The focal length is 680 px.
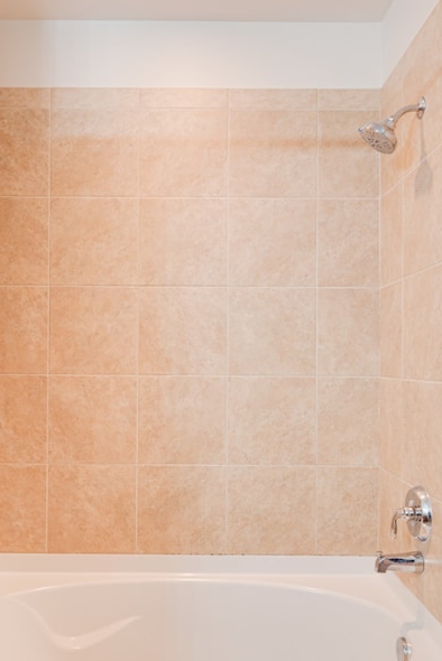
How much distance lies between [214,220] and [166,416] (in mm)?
709

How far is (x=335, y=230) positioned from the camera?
2472 mm

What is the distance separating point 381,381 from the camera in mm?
2416

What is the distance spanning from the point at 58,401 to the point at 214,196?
2.97ft

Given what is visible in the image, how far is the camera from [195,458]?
2.37m

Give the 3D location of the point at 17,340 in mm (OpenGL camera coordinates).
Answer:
(-719, -35, -2380)

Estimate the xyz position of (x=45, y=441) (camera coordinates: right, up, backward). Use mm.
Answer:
(-622, -395, -2361)

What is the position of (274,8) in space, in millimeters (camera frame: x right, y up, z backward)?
(173, 1067, -2410)

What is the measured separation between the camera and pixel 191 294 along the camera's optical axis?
242 centimetres

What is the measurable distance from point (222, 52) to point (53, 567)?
1.91 metres

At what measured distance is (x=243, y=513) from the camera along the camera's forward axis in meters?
2.37

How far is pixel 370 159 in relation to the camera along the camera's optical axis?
250 cm

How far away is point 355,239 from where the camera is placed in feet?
8.11

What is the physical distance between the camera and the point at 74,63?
2471 mm

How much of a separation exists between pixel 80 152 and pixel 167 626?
1.67 meters

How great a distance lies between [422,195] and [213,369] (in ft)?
2.87

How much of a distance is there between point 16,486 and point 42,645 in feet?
1.81

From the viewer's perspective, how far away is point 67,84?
2464 mm
